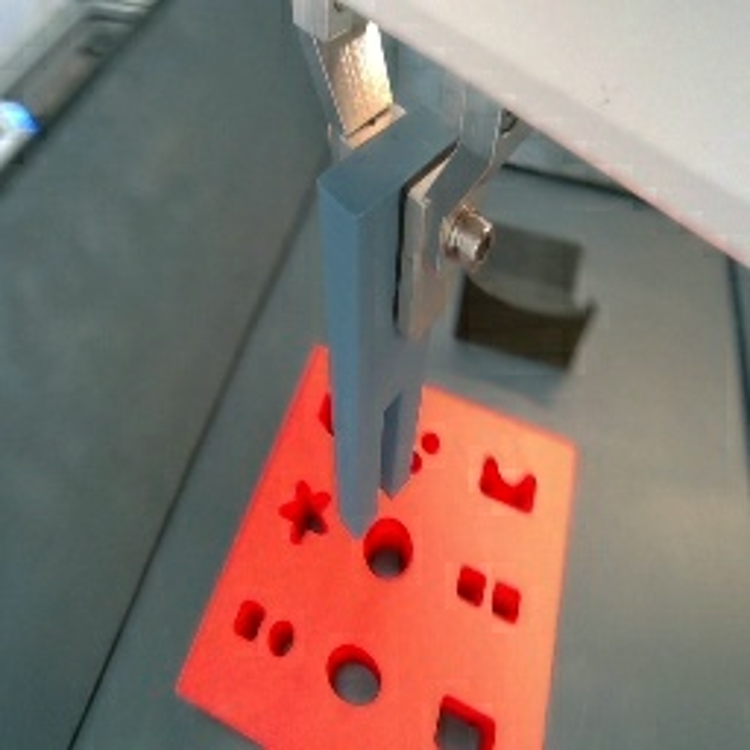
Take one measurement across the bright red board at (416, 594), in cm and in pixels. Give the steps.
Real span: about 23.0 cm
Endpoints: (241, 527), (553, 646)
Span in the image = sqrt((553 - 241)^2 + (646 - 527)^2) = 334 px
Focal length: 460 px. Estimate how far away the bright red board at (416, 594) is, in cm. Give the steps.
Distance = focal length * real span / span in the image = 460 * 23.0 / 334 = 31.7 cm
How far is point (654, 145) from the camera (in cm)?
6.7
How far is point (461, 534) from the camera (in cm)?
34.1
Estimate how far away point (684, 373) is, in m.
0.456
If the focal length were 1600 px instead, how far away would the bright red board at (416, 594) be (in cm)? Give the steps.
Distance = focal length * real span / span in the image = 1600 * 23.0 / 334 = 110.2 cm
